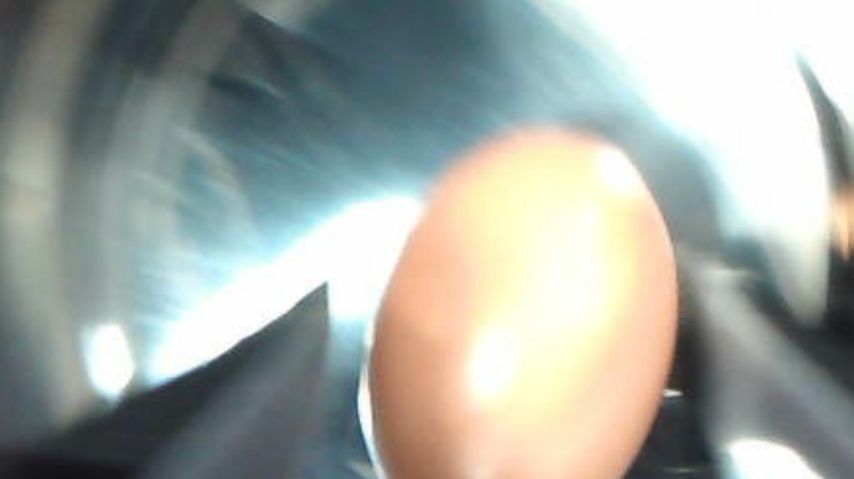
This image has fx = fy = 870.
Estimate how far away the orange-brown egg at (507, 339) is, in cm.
13.6
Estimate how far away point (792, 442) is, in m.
0.103
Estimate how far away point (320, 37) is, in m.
0.190
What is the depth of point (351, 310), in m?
0.186
